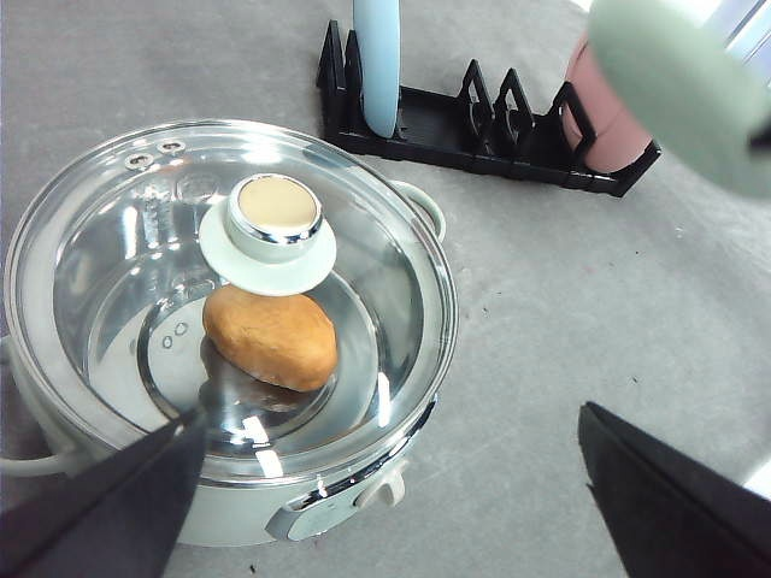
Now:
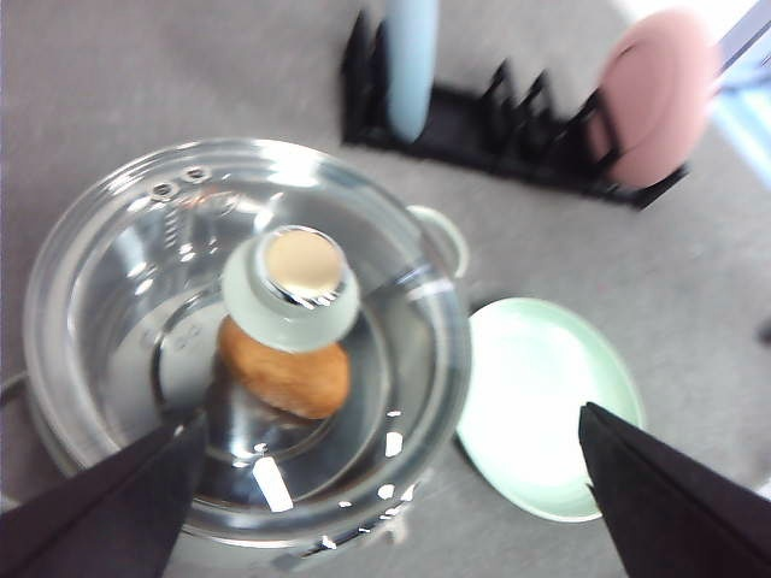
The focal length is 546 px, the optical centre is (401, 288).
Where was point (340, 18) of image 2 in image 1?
[313, 39]
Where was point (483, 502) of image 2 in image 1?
[489, 479]
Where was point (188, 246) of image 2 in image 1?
[172, 235]
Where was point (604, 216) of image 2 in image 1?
[585, 204]
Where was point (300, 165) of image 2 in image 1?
[275, 143]
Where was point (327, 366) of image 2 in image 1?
[313, 331]
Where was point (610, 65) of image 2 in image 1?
[574, 60]
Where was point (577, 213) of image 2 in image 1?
[558, 202]
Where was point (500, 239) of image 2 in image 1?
[484, 228]
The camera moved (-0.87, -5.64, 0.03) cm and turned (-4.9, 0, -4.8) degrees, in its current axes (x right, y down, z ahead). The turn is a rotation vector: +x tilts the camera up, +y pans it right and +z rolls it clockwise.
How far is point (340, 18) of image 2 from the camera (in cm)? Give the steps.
In image 1: (313, 39)
Lens distortion: small
Without the rotation = (313, 39) rotated by (4.9, 0, 4.8) degrees = (333, -27)
Shift in y = -27 - 18 = -45 px
Pixels from centre = -27 - 288 = -315 px
Depth = (focal length * move down - pixels from centre * move ahead) / shift = (546 * (-5.64) - (-315) * 0.03) / (-45) = (-3079.44 - (-9.45)) / (-45) = -3069.99 / (-45) = 68.2 cm
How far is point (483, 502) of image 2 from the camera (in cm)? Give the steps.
In image 1: (489, 479)
Lens distortion: small
Without the rotation = (489, 479) rotated by (4.9, 0, 4.8) degrees = (473, 434)
Shift in y = 434 - 502 = -68 px
Pixels from centre = 434 - 288 = 146 px
Depth = (focal length * move down - pixels from centre * move ahead) / shift = (546 * (-5.64) - 146 * 0.03) / (-68) = (-3079.44 - 4.38) / (-68) = -3083.82 / (-68) = 45.4 cm
